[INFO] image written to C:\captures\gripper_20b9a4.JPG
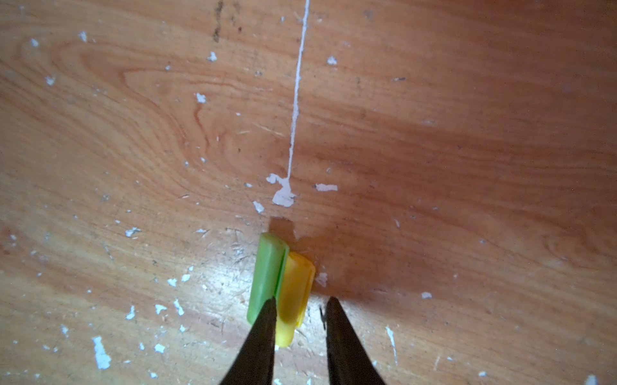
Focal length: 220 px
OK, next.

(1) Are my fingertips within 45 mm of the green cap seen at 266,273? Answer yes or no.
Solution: yes
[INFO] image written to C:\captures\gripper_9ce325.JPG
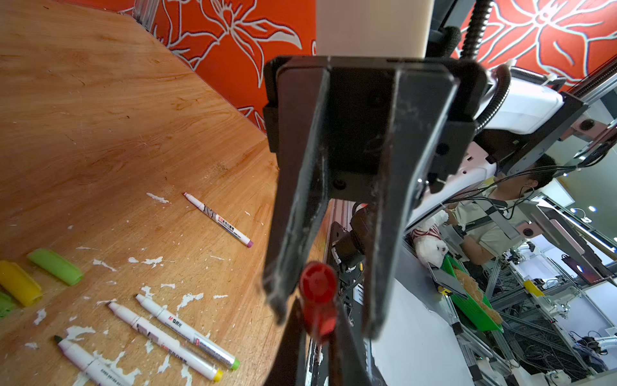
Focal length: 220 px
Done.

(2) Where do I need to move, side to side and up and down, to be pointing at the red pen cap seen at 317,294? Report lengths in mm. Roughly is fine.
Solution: 2 mm right / 27 mm up
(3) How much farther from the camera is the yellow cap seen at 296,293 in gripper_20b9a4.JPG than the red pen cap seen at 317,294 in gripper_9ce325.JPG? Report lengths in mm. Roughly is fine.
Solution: 29 mm
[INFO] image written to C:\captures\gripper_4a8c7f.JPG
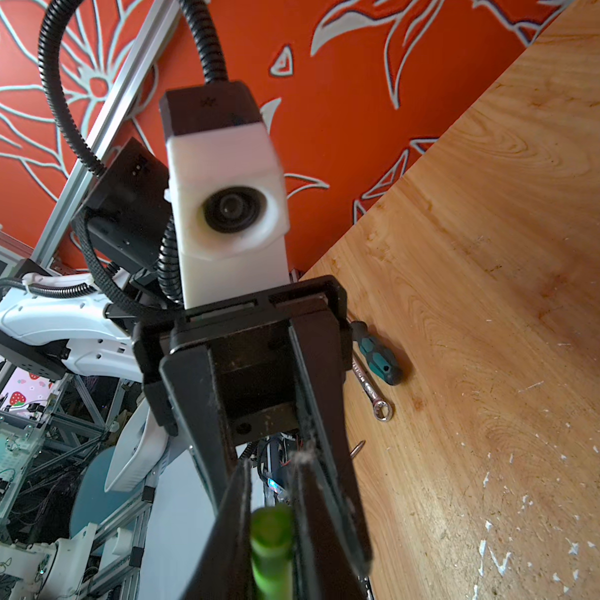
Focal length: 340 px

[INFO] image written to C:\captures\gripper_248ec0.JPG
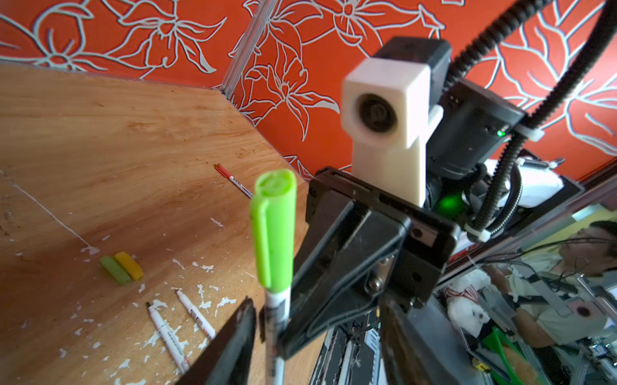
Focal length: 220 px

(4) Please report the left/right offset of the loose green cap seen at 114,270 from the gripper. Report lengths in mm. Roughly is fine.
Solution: 252 mm left
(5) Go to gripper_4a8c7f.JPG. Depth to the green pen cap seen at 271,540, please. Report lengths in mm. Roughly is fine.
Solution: about 74 mm
